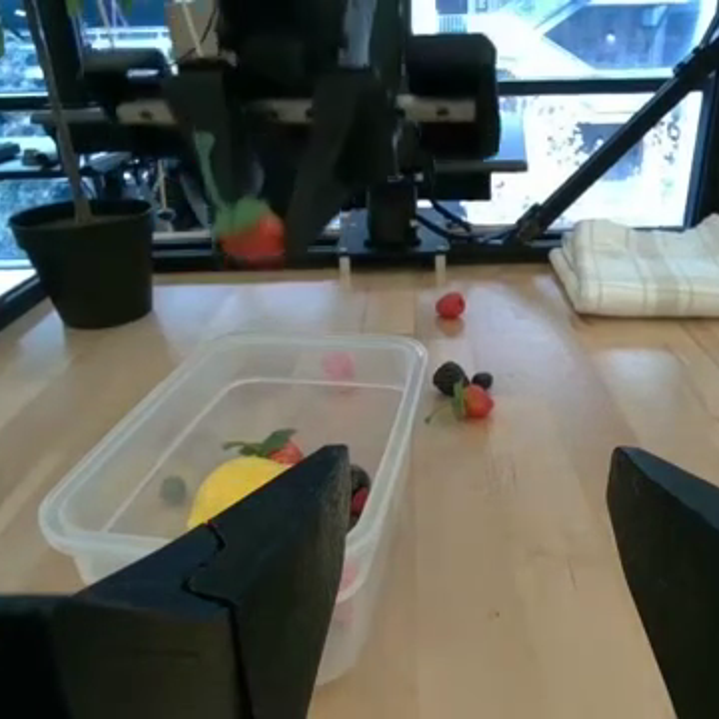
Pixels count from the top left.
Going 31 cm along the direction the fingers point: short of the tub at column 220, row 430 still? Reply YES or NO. NO
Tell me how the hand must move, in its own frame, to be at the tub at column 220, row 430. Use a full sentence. Using the gripper's own axes, the move from the fingertips to the tub at column 220, row 430 is 12.5 cm left, 10.2 cm down and 23.0 cm forward.
